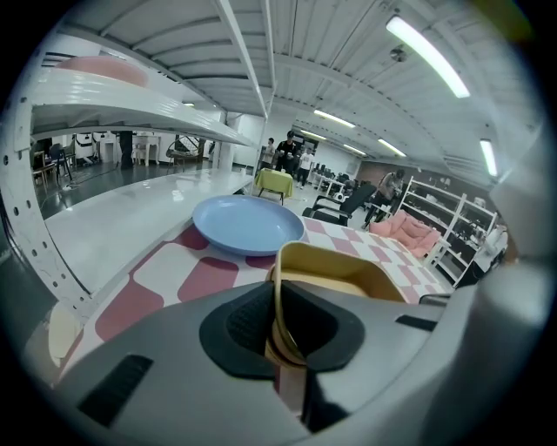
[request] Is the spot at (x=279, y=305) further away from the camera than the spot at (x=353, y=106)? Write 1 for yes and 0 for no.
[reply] 0
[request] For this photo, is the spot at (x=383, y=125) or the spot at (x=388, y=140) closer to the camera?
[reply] The spot at (x=383, y=125).
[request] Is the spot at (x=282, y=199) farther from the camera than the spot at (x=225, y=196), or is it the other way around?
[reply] The spot at (x=282, y=199).
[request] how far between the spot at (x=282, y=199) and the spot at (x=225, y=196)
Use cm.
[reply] 236 cm.
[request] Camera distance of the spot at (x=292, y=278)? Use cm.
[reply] 15 cm.
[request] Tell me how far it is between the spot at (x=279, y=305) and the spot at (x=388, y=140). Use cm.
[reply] 578 cm.
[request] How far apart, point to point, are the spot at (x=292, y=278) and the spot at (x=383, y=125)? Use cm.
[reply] 481 cm.
